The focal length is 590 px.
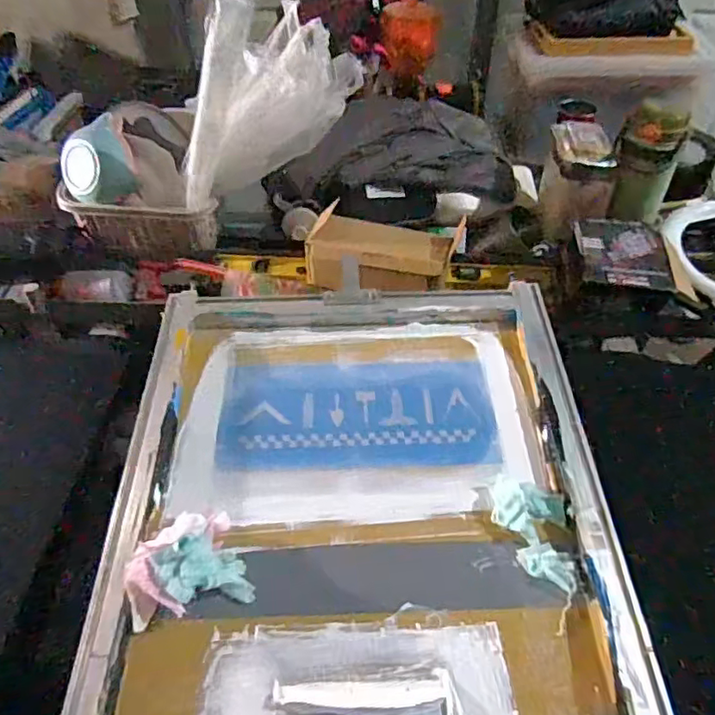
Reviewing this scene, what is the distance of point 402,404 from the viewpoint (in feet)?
2.495

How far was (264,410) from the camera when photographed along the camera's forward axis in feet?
2.490

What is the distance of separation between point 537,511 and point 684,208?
0.703m

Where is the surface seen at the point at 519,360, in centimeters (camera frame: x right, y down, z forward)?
(21.6, 0.4, 79.4)

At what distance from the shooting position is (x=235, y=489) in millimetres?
684

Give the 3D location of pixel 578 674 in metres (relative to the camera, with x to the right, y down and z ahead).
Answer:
(0.207, 0.296, 0.571)

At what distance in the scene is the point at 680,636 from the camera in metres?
0.852

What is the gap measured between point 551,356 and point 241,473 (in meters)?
0.418

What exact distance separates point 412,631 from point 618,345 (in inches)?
23.50

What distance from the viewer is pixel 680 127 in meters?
0.926

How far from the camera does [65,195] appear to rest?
1.025 metres

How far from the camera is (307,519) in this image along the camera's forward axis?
2.218 ft

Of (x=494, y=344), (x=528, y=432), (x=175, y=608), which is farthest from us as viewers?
(x=494, y=344)

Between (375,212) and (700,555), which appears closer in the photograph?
(700,555)

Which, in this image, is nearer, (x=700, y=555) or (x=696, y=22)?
(x=700, y=555)

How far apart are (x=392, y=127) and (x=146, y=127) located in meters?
0.447

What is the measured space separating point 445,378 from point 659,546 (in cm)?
44.2

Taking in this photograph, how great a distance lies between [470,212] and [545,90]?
41.1 cm

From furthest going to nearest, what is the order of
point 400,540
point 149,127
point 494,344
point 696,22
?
point 696,22 → point 149,127 → point 494,344 → point 400,540

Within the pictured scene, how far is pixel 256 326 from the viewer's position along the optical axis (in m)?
0.832

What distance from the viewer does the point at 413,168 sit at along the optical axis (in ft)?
3.510

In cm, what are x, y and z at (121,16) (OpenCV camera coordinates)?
(-84.8, -122.3, 206.6)

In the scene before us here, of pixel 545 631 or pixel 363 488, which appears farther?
pixel 363 488
